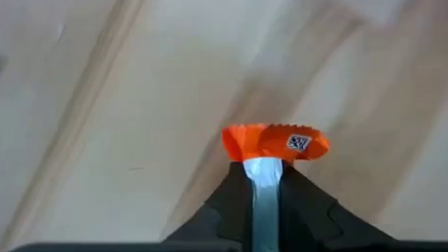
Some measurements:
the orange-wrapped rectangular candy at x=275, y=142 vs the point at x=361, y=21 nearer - the orange-wrapped rectangular candy at x=275, y=142
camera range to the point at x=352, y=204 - 0.141 m
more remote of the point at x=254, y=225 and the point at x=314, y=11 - the point at x=314, y=11
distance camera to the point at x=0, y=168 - 0.122 m
